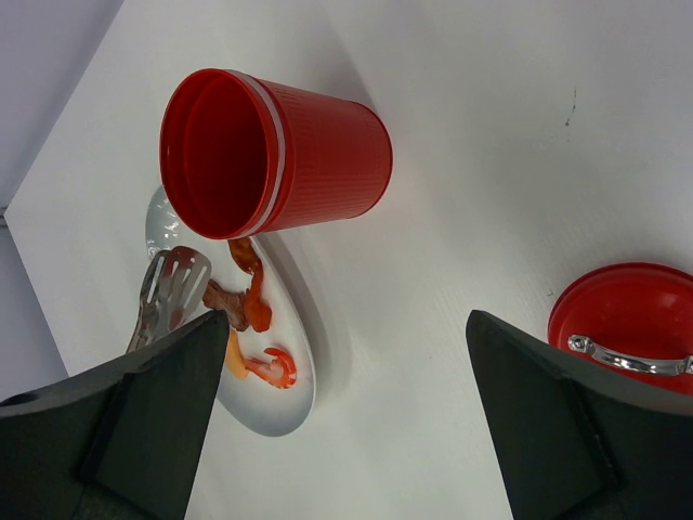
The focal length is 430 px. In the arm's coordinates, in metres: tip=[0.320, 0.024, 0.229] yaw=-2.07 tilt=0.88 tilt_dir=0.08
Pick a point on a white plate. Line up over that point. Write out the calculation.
White plate: at (273, 412)
Where the gripper would land: (502, 250)
Error right in the image ≈ -0.236 m
Error up in the image ≈ -0.198 m
Image right, in the arm's axes = (cos(yaw), sin(yaw)) = (cos(-2.07), sin(-2.07)) = (-0.479, -0.878)
Image up, in the arm's axes = (-sin(yaw), cos(yaw)) = (0.878, -0.479)
Move = error right × image right + error up × image up = -0.236 × (-0.479, -0.878) + (-0.198) × (0.878, -0.479) = (-0.061, 0.302) m
New position = tip + move = (0.320, 0.024) + (-0.061, 0.302) = (0.259, 0.326) m
Distance to move = √((-0.061)² + 0.302²) = 0.308 m
Lined up already (within 0.02 m)? 0.308 ≥ 0.02, so no
